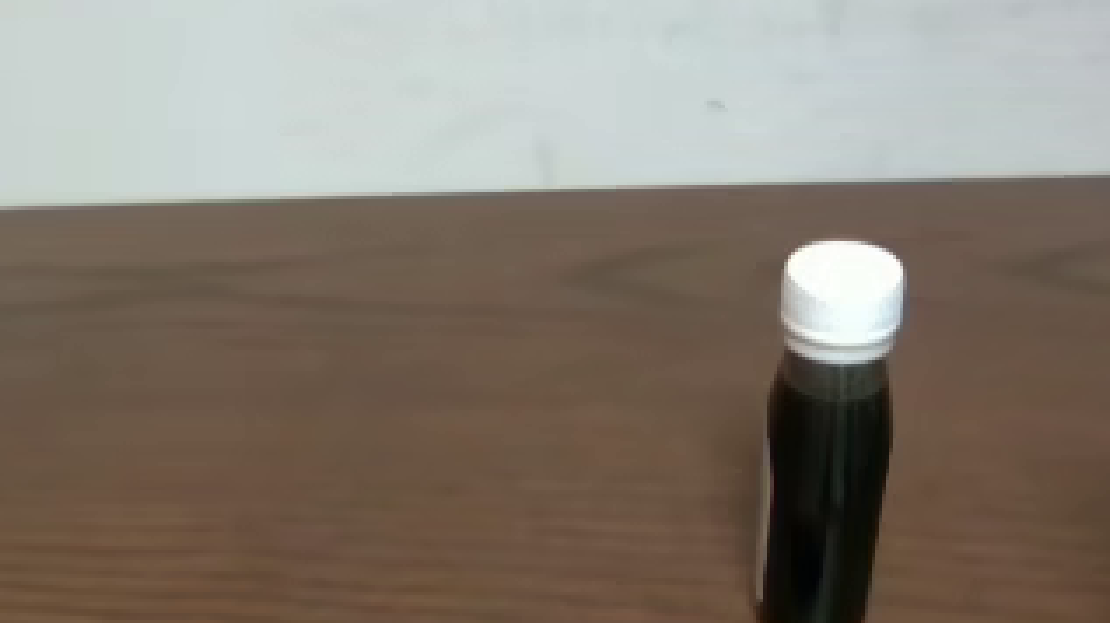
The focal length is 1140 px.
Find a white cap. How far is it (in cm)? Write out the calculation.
Pixel: (842, 278)
Opposite edges: (782, 302), (901, 302)
Span in pixels = 901 - 782 = 119 px
True span: about 2.9 cm
Distance = focal length * true span / span in pixels = 1140 * 2.9 / 119 = 27.8 cm
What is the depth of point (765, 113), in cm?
57.6
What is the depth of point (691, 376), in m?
0.46
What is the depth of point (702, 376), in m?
0.46
